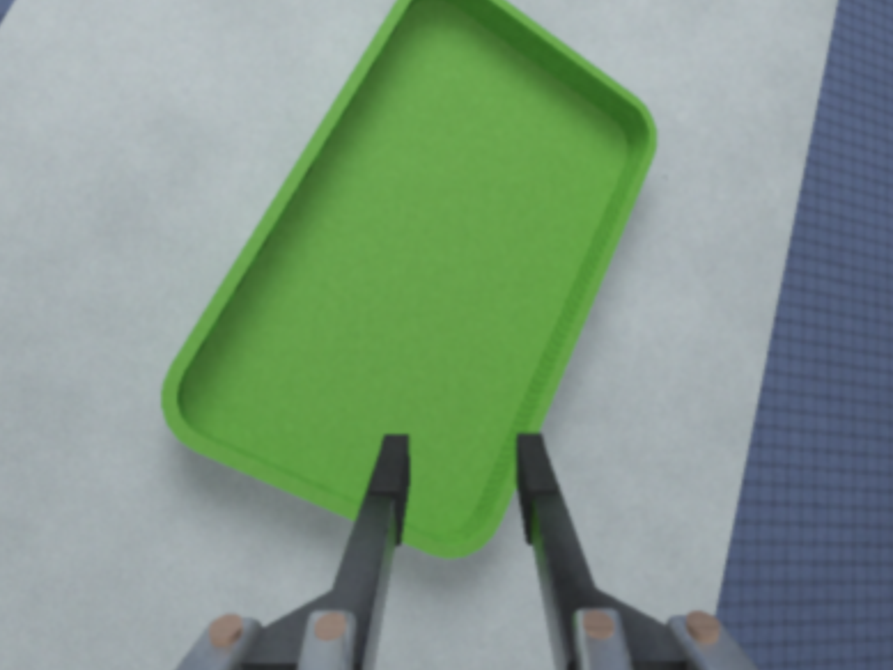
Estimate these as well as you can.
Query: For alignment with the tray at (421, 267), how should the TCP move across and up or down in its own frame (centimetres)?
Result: 1.7 centimeters to the left and 2.7 centimeters up, roughly.
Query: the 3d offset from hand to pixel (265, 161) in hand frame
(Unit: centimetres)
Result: 7.6 centimeters to the left, 7.0 centimeters up and 10.0 centimeters forward to reach pixel (265, 161).
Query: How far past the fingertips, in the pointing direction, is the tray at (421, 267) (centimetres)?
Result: Around 10.2 centimeters forward.
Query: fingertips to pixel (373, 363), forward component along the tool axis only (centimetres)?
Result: 8.2 centimeters.
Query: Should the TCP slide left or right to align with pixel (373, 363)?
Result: Left.
